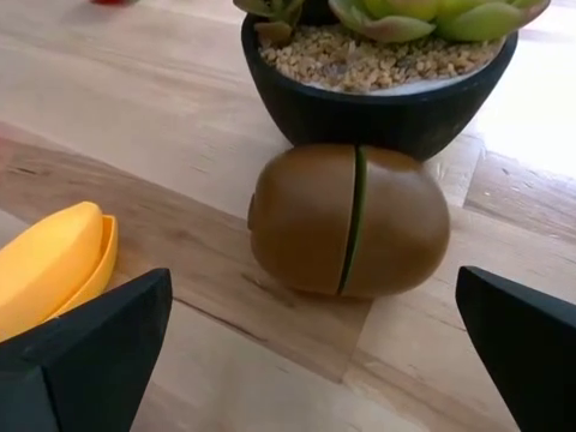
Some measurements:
Operator: tcp to the brown kiwi at column 353, row 235 along the approach axis, how far
Robot: approximately 9 mm
Operator: Say the move that gets the fingers lined up with the brown kiwi at column 353, row 235.
Robot: right: 10 mm, up: 11 mm
Operator: Looking at this photo, what's the depth of the banana at column 5, row 299?
Robot: approximately 124 mm
Operator: What is the two-direction offset between the gripper axis and the banana at column 5, row 299?
Robot: left: 100 mm, down: 13 mm
